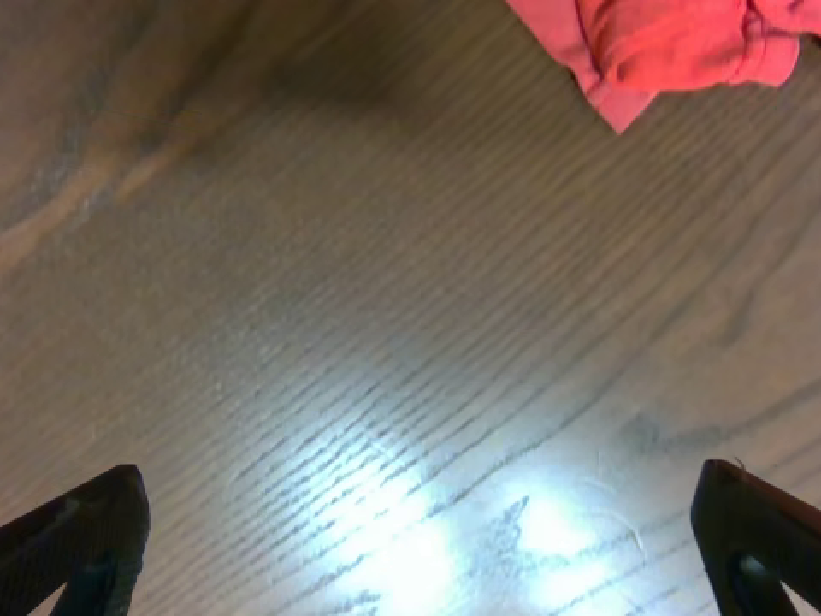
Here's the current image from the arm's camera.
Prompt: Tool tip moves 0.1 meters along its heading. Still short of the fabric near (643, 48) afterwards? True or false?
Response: True

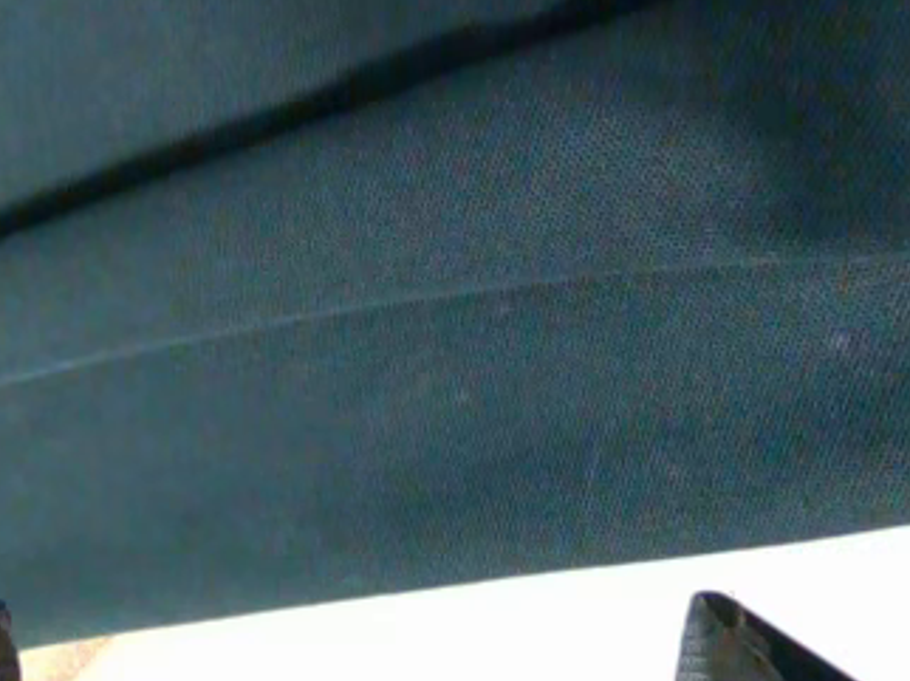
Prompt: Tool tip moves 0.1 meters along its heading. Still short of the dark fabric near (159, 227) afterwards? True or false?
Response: False

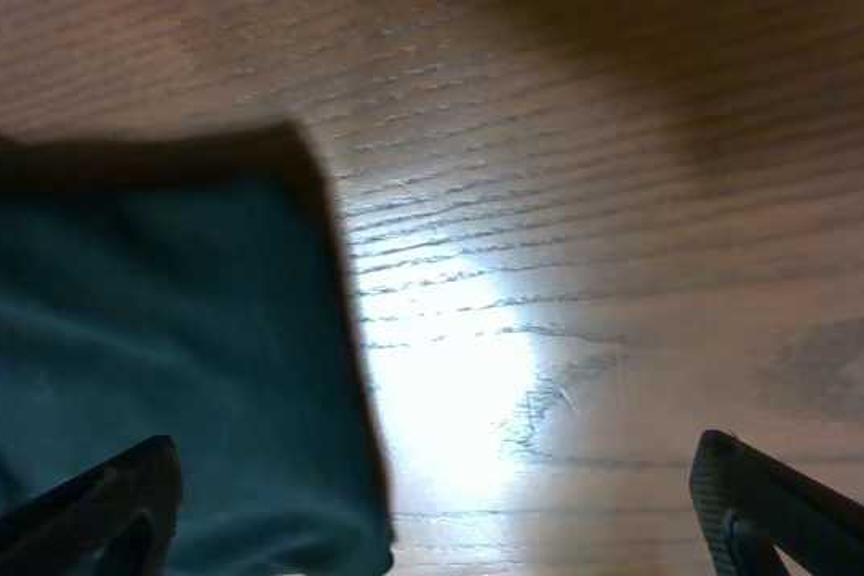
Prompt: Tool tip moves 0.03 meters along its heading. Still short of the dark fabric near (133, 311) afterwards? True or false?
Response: True

